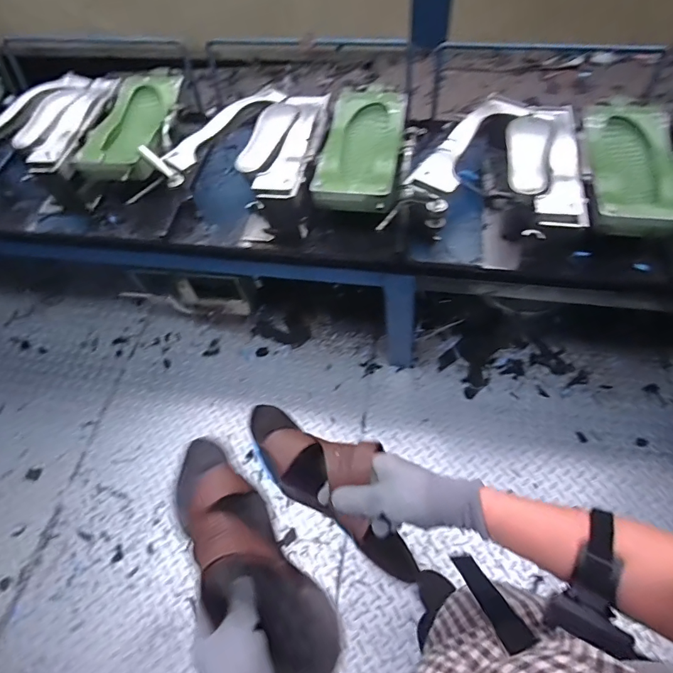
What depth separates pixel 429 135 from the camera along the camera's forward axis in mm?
1224

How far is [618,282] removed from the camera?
3.484ft

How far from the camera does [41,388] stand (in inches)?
69.92

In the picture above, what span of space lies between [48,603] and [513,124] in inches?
71.93

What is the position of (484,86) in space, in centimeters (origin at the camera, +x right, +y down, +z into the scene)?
(48.8, -82.1, 138.8)

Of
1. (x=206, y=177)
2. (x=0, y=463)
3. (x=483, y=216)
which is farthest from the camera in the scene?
(x=0, y=463)

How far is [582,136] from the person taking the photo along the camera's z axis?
0.977 meters

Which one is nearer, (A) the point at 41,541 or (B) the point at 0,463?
(A) the point at 41,541

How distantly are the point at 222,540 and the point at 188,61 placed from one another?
1275mm

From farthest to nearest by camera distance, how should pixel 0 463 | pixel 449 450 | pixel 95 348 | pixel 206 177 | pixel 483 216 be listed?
pixel 95 348 > pixel 0 463 > pixel 449 450 > pixel 206 177 > pixel 483 216

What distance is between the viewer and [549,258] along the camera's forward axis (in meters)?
1.003

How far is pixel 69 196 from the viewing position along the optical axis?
120.3 cm

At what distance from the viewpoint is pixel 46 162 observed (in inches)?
43.98

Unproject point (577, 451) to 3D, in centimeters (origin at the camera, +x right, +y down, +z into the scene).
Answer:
(80.7, 37.7, 145.2)

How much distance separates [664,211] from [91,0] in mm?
2119

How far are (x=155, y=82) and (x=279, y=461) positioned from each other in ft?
3.836

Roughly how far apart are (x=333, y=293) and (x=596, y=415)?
105.3 cm

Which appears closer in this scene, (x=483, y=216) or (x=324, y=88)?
(x=483, y=216)

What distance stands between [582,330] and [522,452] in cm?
52.2

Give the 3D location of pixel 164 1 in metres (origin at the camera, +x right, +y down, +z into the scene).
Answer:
(-0.653, -1.291, 1.692)

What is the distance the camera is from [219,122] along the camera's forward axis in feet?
3.710

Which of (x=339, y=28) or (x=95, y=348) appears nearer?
(x=339, y=28)

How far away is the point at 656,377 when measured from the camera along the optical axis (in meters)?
1.547
